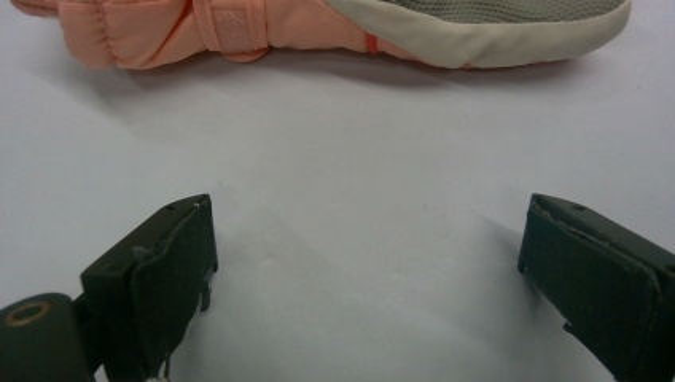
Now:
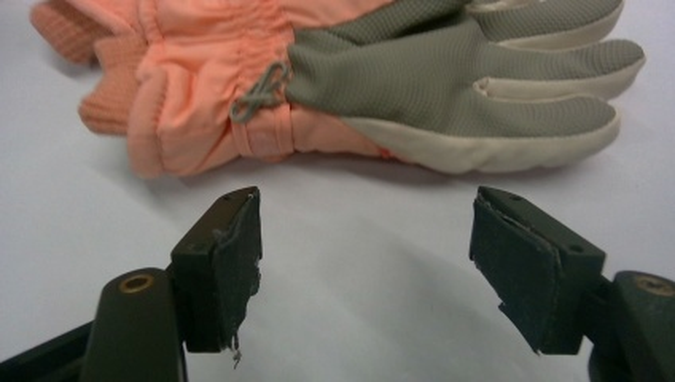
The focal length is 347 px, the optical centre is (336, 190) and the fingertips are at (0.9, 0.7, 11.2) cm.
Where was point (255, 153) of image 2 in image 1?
[223, 46]
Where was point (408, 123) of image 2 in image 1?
[399, 1]
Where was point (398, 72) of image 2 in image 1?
out of view
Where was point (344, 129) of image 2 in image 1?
[326, 9]
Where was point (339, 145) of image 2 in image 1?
[321, 34]
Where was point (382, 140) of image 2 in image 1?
[369, 24]
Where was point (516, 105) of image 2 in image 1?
out of view
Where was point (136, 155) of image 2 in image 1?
[73, 29]
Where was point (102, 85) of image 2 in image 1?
out of view
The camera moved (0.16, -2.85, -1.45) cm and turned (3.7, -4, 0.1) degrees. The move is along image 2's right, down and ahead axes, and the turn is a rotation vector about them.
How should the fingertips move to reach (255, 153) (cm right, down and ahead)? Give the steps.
In image 1: (223, 46)
Lens distortion: small
Without the rotation = (223, 46) rotated by (-3.7, 4, -0.1) degrees = (251, 74)
Shift in y = 74 - 153 = -79 px
Pixels from centre = 74 - 190 = -116 px
Depth = (focal length × move down - pixels from centre × move ahead) / shift = (347 × (-2.85) - (-116) × (-1.45)) / (-79) = (-988.95 - 168.2) / (-79) = -1157.15 / (-79) = 14.6 cm
Right of the camera = (x - centre x) × depth / focal length = (255 - 336) × 14.6 / 347 = -3.4 cm
Down from the camera = (y - centre y) × depth / focal length = (153 - 190) × 14.6 / 347 = -1.6 cm
From the fingertips = (right, down, depth) - fingertips = (-3.4, -1.6, 14.6) - (0.9, 0.7, 11.2) = (-4.3, -2.3, 3.4) cm
Between the fingers? no
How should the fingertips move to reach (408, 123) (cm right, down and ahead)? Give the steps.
In image 1: (399, 1)
Lens distortion: small
Without the rotation = (399, 1) rotated by (-3.7, 4, -0.1) degrees = (422, 26)
Shift in y = 26 - 123 = -97 px
Pixels from centre = 26 - 190 = -164 px
Depth = (focal length × move down - pixels from centre × move ahead) / shift = (347 × (-2.85) - (-164) × (-1.45)) / (-97) = (-988.95 - 237.8) / (-97) = -1226.75 / (-97) = 12.6 cm
Right of the camera = (x - centre x) × depth / focal length = (408 - 336) × 12.6 / 347 = 2.6 cm
Down from the camera = (y - centre y) × depth / focal length = (123 - 190) × 12.6 / 347 = -2.4 cm
From the fingertips = (right, down, depth) - fingertips = (2.6, -2.4, 12.6) - (0.9, 0.7, 11.2) = (1.7, -3.1, 1.4) cm
Between the fingers? no
